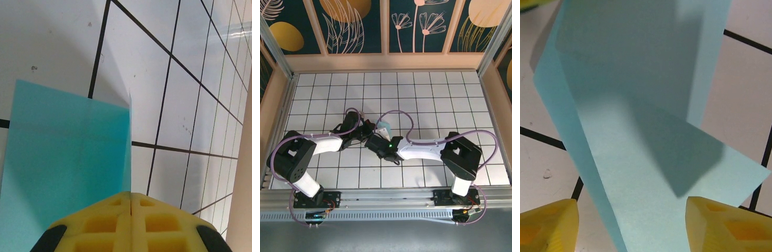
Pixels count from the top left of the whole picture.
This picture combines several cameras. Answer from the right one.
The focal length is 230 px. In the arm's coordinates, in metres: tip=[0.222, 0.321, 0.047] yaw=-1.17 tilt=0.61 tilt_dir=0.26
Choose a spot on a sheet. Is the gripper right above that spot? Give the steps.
Sheet: at (638, 134)
Spot straight below the gripper: (624, 196)
Offset right in the picture ≈ 0.008 m
Offset up in the picture ≈ 0.035 m
Picture right, in the arm's axes = (cos(yaw), sin(yaw)) = (cos(-1.17), sin(-1.17)) = (0.390, -0.921)
Picture up, in the arm's axes = (-sin(yaw), cos(yaw)) = (0.921, 0.390)
Move = offset right × picture right + offset up × picture up = 0.008 × (0.390, -0.921) + 0.035 × (0.921, 0.390) = (0.035, 0.006) m
New position = tip + move = (0.222, 0.321) + (0.035, 0.006) = (0.257, 0.327) m
Distance to move = √(0.035² + 0.006²) = 0.036 m
Lined up (within 0.02 m)? 0.036 ≥ 0.02, so no
